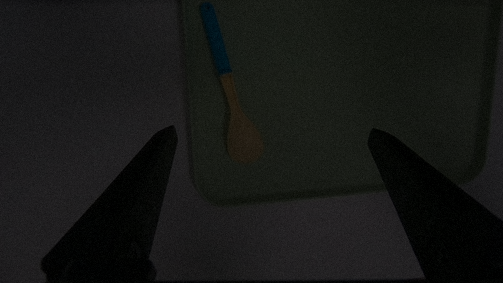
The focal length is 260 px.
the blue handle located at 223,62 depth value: 0.275 metres
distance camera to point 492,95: 0.339 metres
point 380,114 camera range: 0.323 metres
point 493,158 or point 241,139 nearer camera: point 241,139
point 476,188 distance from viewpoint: 0.364 metres
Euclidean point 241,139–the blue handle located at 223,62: 0.085 metres
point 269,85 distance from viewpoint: 0.297 metres
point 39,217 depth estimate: 0.281 metres
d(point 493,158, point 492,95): 0.090 metres
